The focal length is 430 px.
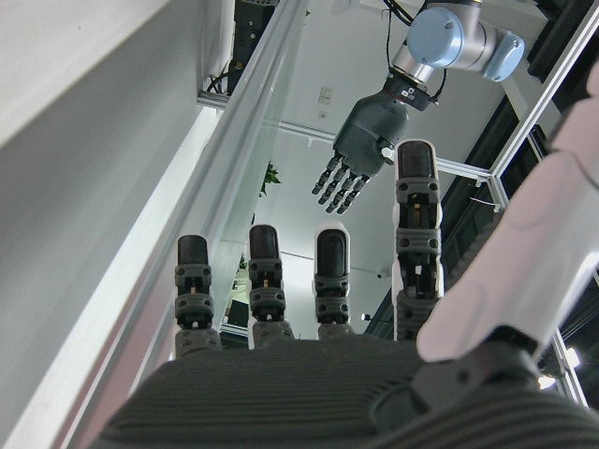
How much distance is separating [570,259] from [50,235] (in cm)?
55.0

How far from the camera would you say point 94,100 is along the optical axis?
0.535 meters

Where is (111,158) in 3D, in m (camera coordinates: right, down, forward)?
(-0.275, -0.101, 0.632)

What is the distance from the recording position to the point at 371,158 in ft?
2.377

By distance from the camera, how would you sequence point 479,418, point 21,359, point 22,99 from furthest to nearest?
point 21,359 > point 22,99 > point 479,418

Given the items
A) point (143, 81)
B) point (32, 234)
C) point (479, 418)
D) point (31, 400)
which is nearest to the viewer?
point (479, 418)

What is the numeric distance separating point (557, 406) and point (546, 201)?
0.033 metres

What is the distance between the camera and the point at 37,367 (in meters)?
0.549

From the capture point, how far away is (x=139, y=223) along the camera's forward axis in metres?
0.836

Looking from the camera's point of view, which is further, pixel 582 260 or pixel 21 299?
pixel 21 299

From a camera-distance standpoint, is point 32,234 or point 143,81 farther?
point 143,81

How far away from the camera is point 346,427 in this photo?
0.227 feet

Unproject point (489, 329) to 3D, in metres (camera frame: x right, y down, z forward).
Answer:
(0.031, 0.017, 0.072)

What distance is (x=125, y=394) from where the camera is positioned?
0.240 metres

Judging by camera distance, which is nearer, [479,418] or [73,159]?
[479,418]

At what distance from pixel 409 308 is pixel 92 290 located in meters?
0.632

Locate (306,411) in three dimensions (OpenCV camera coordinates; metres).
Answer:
(0.001, 0.031, 0.073)

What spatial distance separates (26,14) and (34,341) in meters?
0.369

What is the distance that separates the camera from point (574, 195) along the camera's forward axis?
0.071 m

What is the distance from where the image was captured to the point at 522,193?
7.7cm

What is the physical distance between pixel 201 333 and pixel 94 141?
47.2cm

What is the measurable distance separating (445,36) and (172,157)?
0.615 m

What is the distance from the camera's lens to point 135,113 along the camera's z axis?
0.683 metres
